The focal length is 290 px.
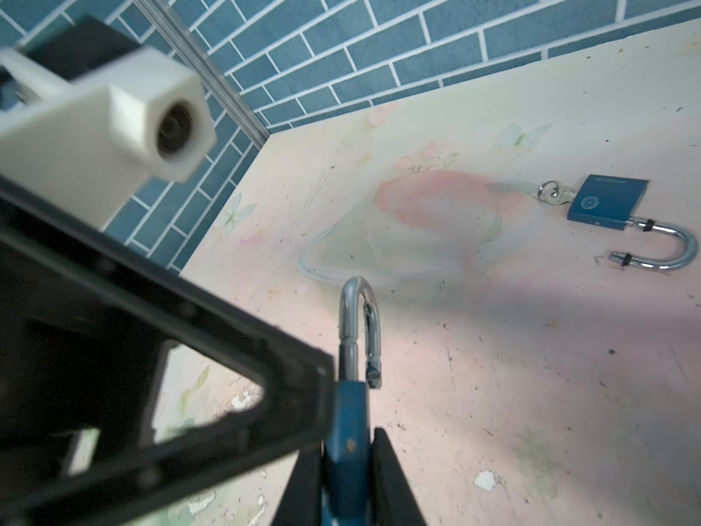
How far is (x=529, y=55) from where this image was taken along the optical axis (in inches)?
14.31

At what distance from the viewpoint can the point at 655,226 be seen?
20.7 cm

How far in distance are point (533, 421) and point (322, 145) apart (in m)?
0.467

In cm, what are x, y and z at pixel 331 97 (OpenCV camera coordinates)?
(-3.5, -27.7, 54.4)

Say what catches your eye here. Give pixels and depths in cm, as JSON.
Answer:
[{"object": "blue padlock", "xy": [347, 448], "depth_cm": 7.0}]

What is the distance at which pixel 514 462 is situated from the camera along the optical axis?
0.178 m

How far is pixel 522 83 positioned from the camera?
0.347 meters

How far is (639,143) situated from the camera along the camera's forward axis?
244 millimetres

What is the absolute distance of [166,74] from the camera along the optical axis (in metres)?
0.086

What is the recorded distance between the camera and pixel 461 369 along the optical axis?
0.221m

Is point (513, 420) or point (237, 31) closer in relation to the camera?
point (513, 420)

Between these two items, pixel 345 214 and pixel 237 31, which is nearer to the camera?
pixel 345 214

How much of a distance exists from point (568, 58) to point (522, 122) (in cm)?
9.0

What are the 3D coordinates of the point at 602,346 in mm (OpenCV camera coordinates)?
(157, 49, 187)

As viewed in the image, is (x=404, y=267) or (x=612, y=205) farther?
(x=404, y=267)

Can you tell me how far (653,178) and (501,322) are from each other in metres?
0.148

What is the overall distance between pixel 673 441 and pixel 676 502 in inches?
1.04

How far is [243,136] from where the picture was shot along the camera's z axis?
2.268 feet
